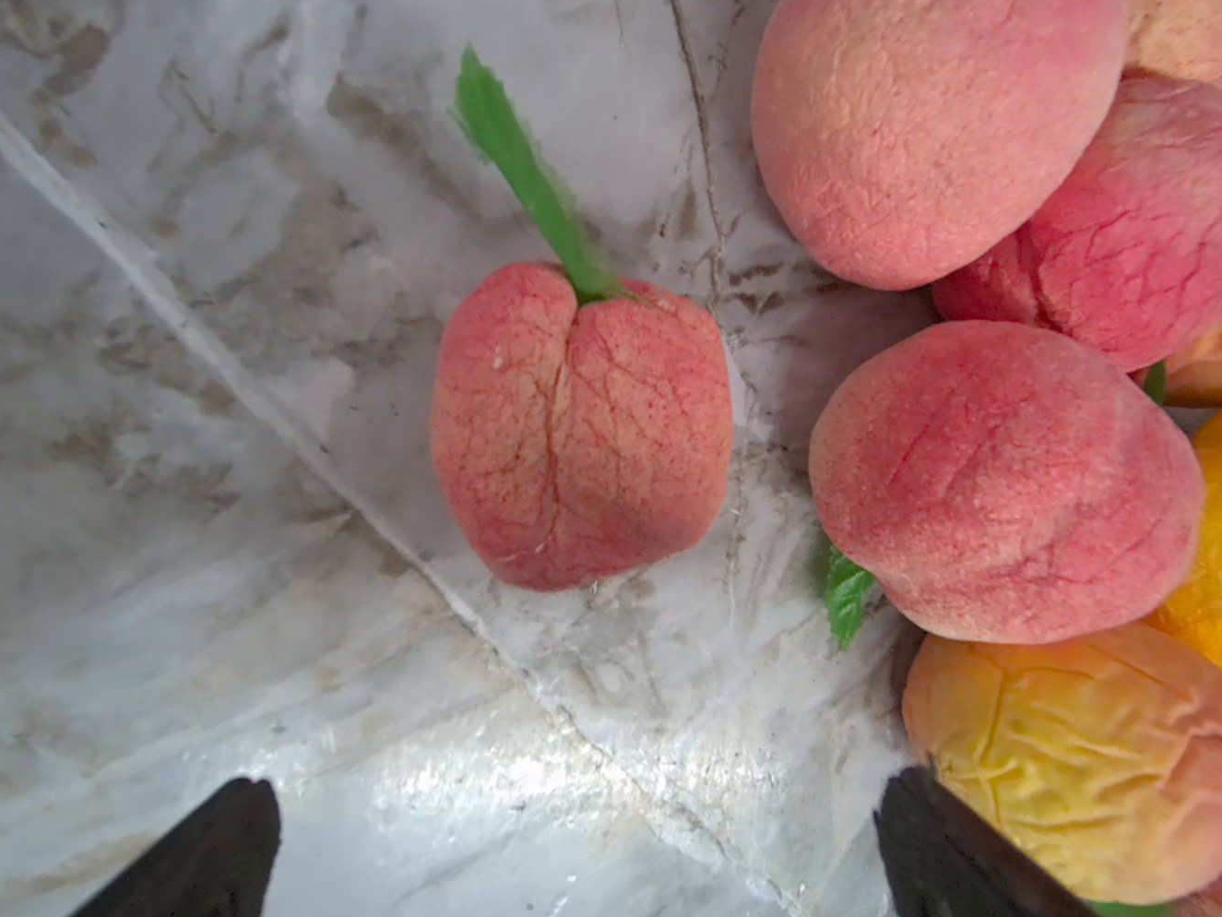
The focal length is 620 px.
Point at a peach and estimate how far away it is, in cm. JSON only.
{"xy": [584, 413], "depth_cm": 10.7}
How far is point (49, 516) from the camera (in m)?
0.133
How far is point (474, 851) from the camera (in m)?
0.160
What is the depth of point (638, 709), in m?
0.168
